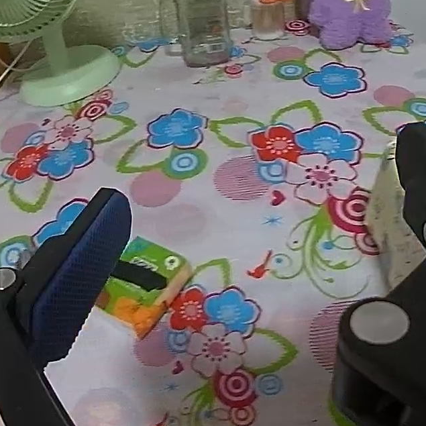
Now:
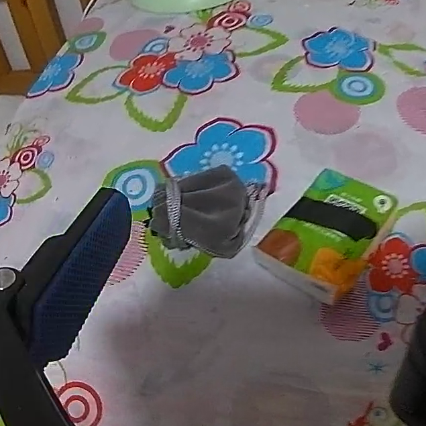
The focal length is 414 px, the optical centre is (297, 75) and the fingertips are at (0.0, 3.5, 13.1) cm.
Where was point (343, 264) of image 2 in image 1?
[138, 309]
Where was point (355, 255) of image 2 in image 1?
[148, 302]
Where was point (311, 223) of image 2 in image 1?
[119, 278]
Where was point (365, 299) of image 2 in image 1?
[165, 336]
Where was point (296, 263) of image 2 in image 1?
[106, 308]
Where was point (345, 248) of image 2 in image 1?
[139, 297]
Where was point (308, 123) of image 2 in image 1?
[140, 198]
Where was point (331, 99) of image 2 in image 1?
[161, 176]
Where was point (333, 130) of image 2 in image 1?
[158, 203]
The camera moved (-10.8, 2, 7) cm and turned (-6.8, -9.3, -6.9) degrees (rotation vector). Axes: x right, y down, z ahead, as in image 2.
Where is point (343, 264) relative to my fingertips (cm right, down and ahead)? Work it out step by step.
In image 1: (138, 309)
Lens distortion: too large to triangulate
Depth by eye ≈ 19.8 cm
Right of the camera ≈ 2.4 cm
Down from the camera ≈ 9.8 cm
Offset = (right, down, depth) − fingertips = (2.4, 9.8, 19.8) − (0.0, 3.5, 13.1) = (2.4, 6.3, 6.7) cm
Would closing now pinch that exact spot? no
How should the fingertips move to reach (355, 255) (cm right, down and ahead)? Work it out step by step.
In image 1: (148, 302)
Lens distortion: too large to triangulate
Depth by eye ≈ 20.4 cm
Right of the camera ≈ 3.1 cm
Down from the camera ≈ 9.5 cm
Offset = (right, down, depth) − fingertips = (3.1, 9.5, 20.4) − (0.0, 3.5, 13.1) = (3.1, 6.0, 7.3) cm
Would closing now pinch that exact spot? no
